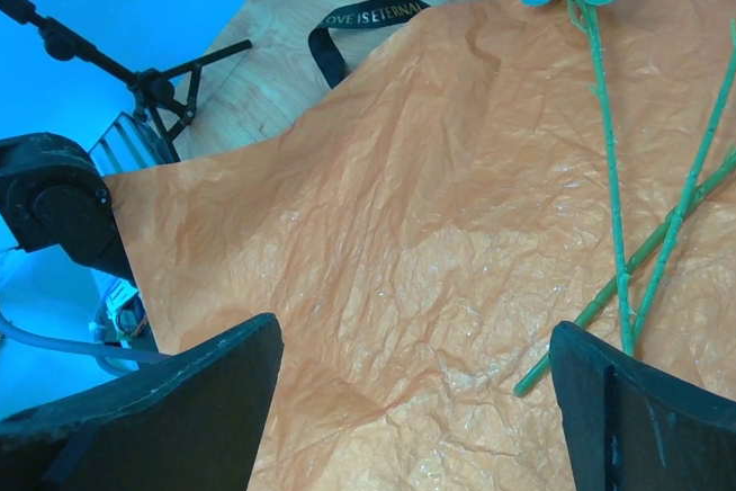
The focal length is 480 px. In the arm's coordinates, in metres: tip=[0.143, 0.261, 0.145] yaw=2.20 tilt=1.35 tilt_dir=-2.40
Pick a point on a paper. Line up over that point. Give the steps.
Paper: pixel (403, 225)
Spot straight below the gripper: (536, 398)
Offset right in the image: about -0.079 m
Offset up in the image: about 0.122 m
Image right, in the arm's axes = (cos(yaw), sin(yaw)) = (cos(2.20), sin(2.20)) = (-0.589, 0.808)
Image up, in the arm's axes = (-sin(yaw), cos(yaw)) = (-0.808, -0.589)
Move = offset right * image right + offset up * image up = -0.079 * (-0.589, 0.808) + 0.122 * (-0.808, -0.589) = (-0.052, -0.136) m
Goal = tip + move = (0.143, 0.261) + (-0.052, -0.136) = (0.091, 0.125) m
Length of the move = sqrt((-0.052)^2 + (-0.136)^2) = 0.146 m
Already lined up (within 0.02 m)? 0.146 >= 0.02, so no
